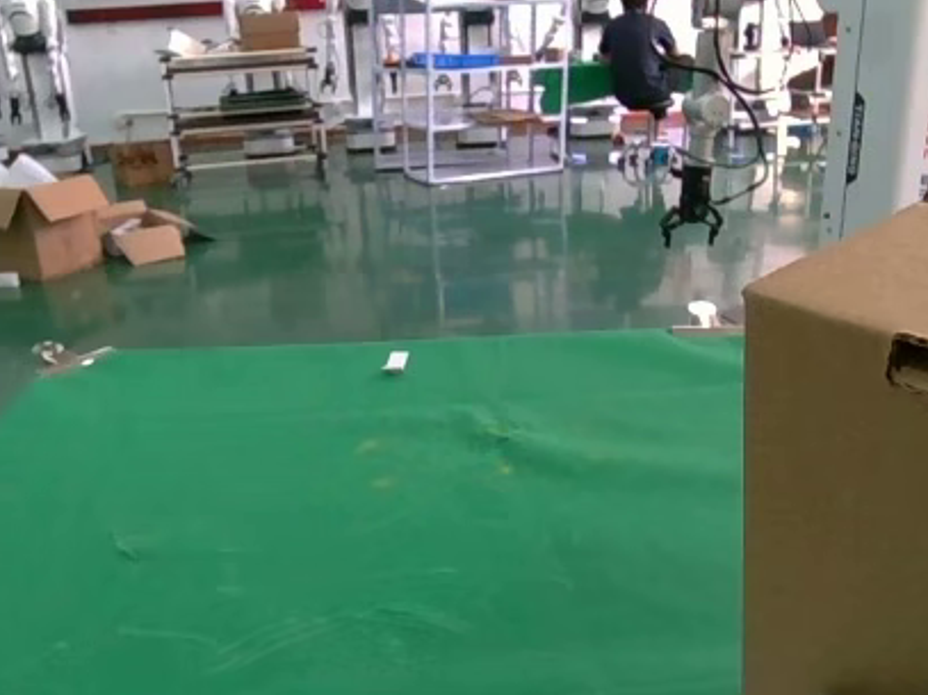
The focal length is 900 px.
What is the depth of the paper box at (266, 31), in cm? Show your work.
Real size: about 35.7 cm
Endpoints: (240, 31), (299, 31)
Apparent size = 299 - 240 = 59 px
Depth = focal length * real size / apparent size = 900 * 35.7 / 59 = 544.6 cm
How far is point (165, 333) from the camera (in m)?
3.156
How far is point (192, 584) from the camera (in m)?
0.587
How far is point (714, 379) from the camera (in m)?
0.832
